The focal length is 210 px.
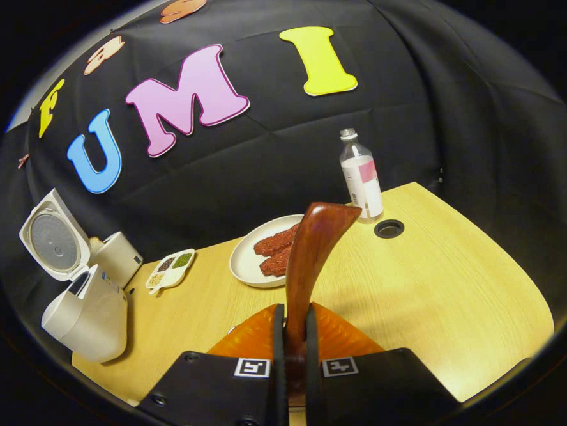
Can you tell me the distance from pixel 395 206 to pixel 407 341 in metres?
0.313

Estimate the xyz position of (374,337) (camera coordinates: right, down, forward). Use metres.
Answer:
(0.101, 0.161, 0.175)

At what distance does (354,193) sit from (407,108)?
0.447 m

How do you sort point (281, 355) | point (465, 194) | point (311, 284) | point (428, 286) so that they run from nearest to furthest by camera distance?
point (281, 355) < point (311, 284) < point (428, 286) < point (465, 194)

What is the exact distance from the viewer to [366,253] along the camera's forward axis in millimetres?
308

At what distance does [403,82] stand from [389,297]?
2.280 feet

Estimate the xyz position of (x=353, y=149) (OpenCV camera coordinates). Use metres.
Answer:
(0.121, -0.126, 0.328)

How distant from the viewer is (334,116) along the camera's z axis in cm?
51.0

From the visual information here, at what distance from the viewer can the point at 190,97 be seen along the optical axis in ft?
1.501

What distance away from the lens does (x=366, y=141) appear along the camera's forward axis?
1.775 feet

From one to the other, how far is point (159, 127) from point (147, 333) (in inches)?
24.51

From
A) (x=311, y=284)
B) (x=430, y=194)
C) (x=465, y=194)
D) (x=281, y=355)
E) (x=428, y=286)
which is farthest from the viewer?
(x=465, y=194)

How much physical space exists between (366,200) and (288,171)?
285mm

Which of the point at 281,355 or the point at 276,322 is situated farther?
the point at 276,322

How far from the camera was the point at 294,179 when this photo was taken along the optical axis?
0.590 m

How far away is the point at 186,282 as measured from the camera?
1.390 ft

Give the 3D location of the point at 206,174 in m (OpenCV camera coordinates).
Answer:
(-0.229, -0.128, 0.571)

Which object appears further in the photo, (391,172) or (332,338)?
(391,172)

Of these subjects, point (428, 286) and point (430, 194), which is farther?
point (430, 194)

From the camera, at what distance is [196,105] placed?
1.550 ft

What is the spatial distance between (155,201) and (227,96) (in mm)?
440

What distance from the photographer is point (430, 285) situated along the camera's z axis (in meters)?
0.200

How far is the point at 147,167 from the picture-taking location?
543 mm
